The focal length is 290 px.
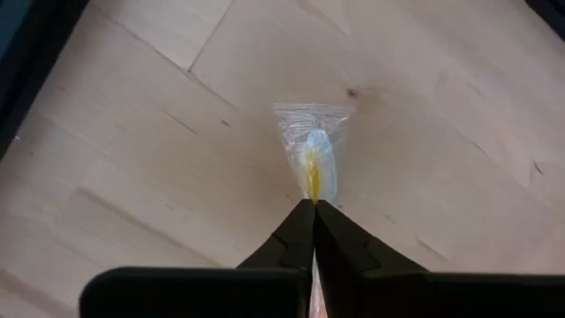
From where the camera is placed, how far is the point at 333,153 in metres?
0.117

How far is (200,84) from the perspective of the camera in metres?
0.108

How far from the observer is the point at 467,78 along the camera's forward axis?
0.112 m

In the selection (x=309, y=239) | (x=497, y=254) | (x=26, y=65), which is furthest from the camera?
(x=497, y=254)

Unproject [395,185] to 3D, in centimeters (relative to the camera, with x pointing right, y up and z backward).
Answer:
(4.7, -1.0, -12.2)

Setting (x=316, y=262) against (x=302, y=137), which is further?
(x=302, y=137)

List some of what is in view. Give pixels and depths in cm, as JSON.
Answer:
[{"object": "wrapped orange toothbrush", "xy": [315, 168], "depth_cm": 11.8}]

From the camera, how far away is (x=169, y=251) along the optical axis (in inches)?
4.89

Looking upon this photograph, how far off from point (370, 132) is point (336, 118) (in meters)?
0.015

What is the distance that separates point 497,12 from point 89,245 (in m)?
0.189

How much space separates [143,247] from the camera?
123 mm

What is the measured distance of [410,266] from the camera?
6.0cm

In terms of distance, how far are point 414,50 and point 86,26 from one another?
12.1 cm

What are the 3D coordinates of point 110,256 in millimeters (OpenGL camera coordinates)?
(-76, -41, -123)

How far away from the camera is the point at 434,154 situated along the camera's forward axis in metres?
0.120

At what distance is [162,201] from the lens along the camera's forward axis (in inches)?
4.67

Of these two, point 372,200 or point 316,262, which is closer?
point 316,262
